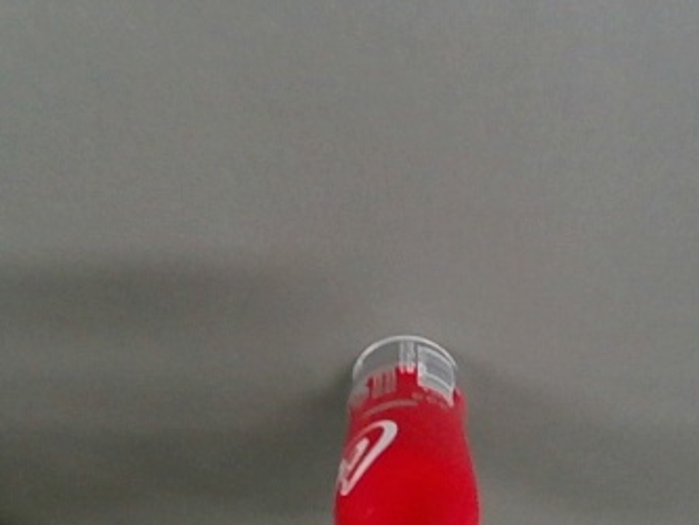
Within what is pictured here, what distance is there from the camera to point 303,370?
0.368 metres

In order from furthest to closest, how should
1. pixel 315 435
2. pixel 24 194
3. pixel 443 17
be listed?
1. pixel 315 435
2. pixel 24 194
3. pixel 443 17

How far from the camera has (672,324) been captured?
13.98 inches

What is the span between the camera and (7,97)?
342mm

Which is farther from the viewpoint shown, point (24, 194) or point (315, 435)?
point (315, 435)

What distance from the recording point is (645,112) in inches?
13.12

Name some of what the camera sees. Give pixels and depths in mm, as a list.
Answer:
- bottle (406, 511): 236 mm

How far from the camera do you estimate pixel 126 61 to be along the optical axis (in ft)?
1.106

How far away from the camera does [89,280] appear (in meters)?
0.360

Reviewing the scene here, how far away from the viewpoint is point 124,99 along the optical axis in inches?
13.42

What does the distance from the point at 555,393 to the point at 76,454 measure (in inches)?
8.96

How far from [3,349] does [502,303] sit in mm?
225

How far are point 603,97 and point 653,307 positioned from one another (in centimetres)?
9.5

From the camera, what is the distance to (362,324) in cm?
36.0

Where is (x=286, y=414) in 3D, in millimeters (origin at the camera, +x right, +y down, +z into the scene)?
(-29, 71, 374)

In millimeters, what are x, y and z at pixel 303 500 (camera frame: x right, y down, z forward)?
(-22, 116, 386)

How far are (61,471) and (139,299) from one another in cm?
9.8

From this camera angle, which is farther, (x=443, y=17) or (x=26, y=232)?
(x=26, y=232)
